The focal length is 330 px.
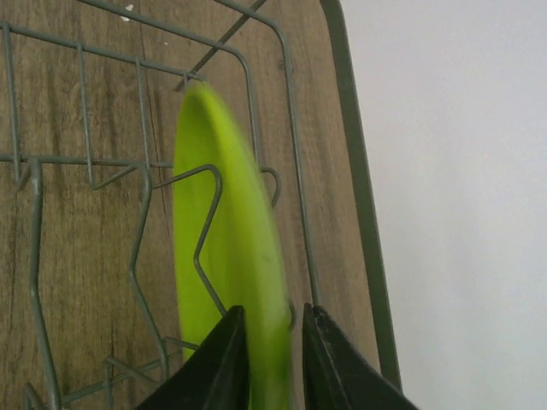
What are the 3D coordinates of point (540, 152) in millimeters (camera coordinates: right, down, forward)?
(199, -39, 244)

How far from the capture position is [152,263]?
20.2cm

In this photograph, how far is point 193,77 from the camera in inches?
9.12

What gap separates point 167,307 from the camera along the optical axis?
0.20m

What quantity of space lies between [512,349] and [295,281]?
17.7 cm

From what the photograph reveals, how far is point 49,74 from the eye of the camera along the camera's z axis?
0.591 feet

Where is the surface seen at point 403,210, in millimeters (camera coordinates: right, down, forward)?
(128, 5, 323)

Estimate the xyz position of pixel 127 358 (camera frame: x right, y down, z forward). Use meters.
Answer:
(-0.080, 0.085, 0.184)

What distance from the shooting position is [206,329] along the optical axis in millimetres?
170

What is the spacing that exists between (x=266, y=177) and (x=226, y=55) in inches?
4.08

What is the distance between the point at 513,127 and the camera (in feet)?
0.84

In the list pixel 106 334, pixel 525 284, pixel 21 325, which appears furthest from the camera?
pixel 525 284

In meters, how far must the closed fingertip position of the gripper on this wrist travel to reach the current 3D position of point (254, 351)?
0.02

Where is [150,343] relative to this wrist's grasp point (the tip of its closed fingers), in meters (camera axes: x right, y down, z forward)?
(-0.072, 0.047, 0.098)

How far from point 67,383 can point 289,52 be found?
30.6 cm

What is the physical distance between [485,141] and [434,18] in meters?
0.12

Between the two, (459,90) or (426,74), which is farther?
(426,74)

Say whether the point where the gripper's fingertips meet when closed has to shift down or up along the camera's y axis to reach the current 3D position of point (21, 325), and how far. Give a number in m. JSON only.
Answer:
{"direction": "down", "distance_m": 0.023}

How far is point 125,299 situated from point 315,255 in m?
0.17

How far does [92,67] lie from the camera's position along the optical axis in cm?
19.7

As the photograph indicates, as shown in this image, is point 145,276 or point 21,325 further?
point 145,276

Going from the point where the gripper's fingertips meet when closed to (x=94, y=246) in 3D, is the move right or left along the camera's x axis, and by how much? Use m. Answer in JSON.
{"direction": "left", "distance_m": 0.099}

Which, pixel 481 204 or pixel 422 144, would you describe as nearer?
pixel 481 204

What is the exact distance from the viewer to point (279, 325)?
79 millimetres

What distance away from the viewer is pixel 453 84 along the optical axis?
11.32 inches

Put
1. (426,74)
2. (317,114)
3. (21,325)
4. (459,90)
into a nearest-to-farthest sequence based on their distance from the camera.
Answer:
(21,325), (459,90), (426,74), (317,114)

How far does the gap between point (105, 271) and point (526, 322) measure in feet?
0.98
